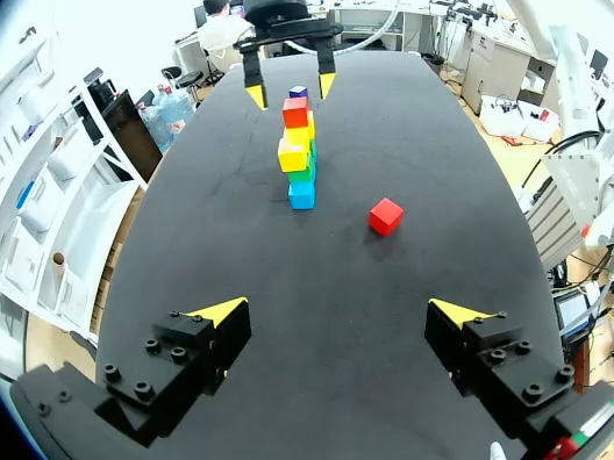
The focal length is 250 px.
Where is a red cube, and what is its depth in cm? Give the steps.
Location: (386, 216)
Opposite edges: (373, 229), (397, 205)
Size in pixels = sqrt((397 - 373)^2 + (229 - 205)^2) = 34 px
Physical size ≈ 4.2 cm
Distance from the camera = focal length * physical size / size in pixels = 250 * 4.2 / 34 = 30.9 cm
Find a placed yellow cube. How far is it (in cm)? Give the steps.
Location: (293, 156)
Opposite edges: (278, 153), (307, 153)
Size in pixels = 307 - 278 = 29 px
Physical size ≈ 3.5 cm
Distance from the camera = focal length * physical size / size in pixels = 250 * 3.5 / 29 = 30.2 cm
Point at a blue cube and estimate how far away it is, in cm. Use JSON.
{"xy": [300, 191], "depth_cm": 31.8}
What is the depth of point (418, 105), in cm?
49.5
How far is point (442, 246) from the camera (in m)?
0.292
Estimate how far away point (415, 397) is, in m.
0.189
